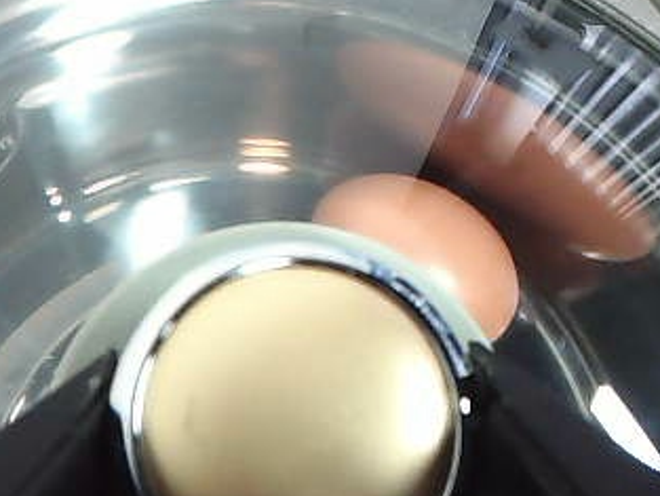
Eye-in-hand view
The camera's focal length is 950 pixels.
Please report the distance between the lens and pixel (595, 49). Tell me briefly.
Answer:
Around 8.4in.
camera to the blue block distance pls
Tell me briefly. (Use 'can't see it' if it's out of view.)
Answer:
can't see it
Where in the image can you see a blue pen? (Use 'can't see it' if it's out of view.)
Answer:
can't see it
